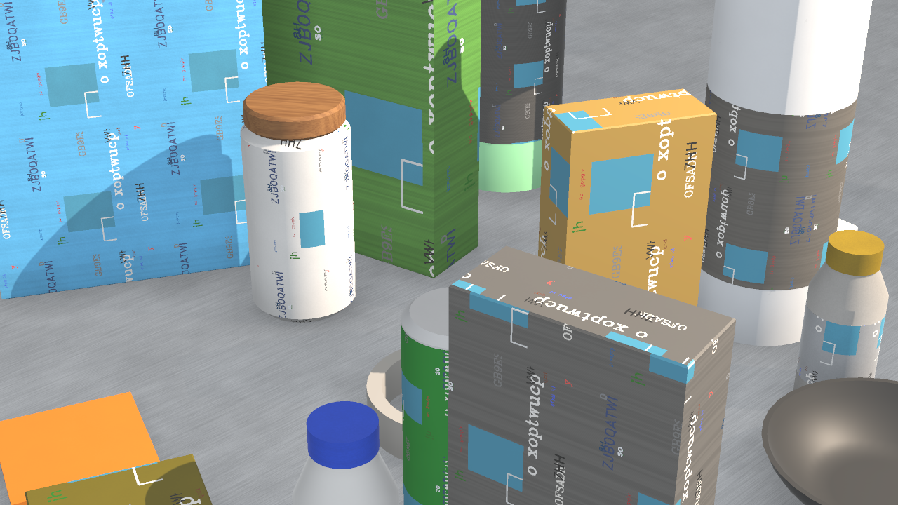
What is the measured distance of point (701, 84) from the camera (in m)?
1.24

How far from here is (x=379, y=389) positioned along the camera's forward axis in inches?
29.93

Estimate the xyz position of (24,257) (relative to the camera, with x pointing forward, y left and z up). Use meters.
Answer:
(0.885, 0.277, -0.003)

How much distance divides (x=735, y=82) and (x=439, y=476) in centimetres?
30.2

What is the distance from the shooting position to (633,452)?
497 mm

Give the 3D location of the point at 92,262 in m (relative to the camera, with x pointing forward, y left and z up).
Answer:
(0.901, 0.236, -0.007)

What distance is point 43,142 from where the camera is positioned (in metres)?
0.85

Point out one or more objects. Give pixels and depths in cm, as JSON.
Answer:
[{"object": "jar", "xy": [299, 200], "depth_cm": 82.3}]

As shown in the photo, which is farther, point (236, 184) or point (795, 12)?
point (236, 184)

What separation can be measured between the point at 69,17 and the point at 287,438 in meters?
0.29

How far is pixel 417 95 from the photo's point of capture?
865 millimetres

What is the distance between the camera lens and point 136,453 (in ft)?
2.43

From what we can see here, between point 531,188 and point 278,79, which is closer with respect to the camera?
point 278,79

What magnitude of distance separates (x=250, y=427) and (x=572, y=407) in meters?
0.31

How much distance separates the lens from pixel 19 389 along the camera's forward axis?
80.2 centimetres

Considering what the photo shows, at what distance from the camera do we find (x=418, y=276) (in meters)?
0.92

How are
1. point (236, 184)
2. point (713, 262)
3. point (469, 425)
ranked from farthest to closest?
1. point (236, 184)
2. point (713, 262)
3. point (469, 425)

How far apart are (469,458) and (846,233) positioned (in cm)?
31.7
